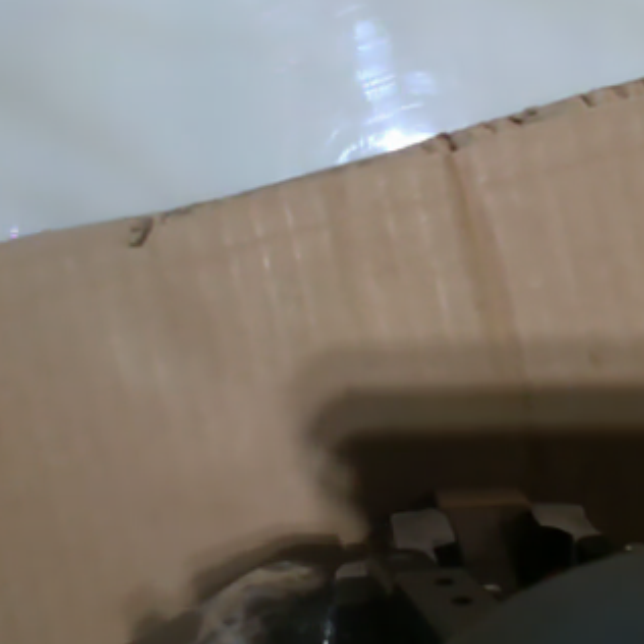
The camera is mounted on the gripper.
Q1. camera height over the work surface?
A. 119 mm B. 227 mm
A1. B.

